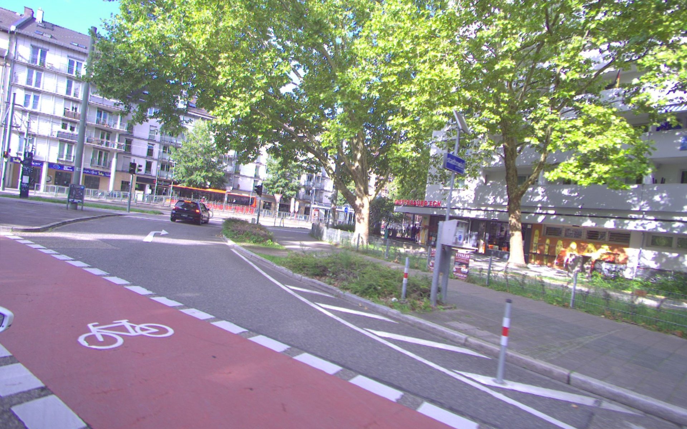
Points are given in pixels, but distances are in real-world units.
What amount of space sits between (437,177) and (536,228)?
7478 millimetres

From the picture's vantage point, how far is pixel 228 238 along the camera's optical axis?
15.6m

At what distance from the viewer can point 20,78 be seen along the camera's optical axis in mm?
44639

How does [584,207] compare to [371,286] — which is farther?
[584,207]

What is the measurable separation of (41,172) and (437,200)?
5404 centimetres

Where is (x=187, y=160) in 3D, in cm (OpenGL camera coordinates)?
(-2429, 944, -5455)

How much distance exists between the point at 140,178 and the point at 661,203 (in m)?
62.4

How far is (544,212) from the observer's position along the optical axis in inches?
933

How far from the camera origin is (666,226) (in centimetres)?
1724

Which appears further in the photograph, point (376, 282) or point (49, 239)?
point (49, 239)

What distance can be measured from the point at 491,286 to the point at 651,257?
48.1ft

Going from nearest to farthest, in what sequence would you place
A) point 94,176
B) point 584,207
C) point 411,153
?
point 411,153 → point 584,207 → point 94,176

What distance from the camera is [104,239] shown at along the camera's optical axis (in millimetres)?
10392

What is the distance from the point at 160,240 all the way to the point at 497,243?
23936 millimetres

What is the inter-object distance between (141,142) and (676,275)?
6389 cm

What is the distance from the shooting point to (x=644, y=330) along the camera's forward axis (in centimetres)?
740

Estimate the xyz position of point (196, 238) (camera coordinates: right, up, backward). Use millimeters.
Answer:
(-6055, -572, -14349)

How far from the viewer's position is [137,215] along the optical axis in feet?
74.3

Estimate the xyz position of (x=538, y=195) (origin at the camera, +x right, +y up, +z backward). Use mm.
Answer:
(13017, 1878, -23742)

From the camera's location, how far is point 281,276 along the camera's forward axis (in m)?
8.84

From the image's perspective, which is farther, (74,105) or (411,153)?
(74,105)

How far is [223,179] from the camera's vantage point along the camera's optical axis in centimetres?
5886

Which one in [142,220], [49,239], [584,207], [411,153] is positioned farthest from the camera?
[584,207]
